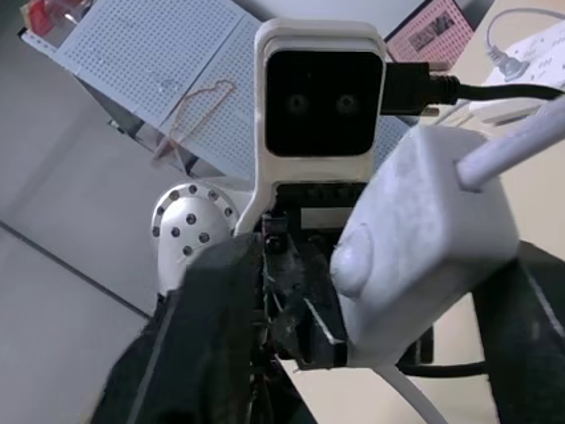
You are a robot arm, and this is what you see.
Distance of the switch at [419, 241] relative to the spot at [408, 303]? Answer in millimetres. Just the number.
14
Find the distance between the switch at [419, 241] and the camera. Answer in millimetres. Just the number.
75
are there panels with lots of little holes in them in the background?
yes, there are panels covered in small holes near the top.
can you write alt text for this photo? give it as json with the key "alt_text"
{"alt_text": "a wrist camera view of dark gripper fingers around a white box-shaped object with a cord, with perforated panels and a grey floor behind"}
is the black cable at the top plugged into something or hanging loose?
plugged in
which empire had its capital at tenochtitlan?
the aztec empire
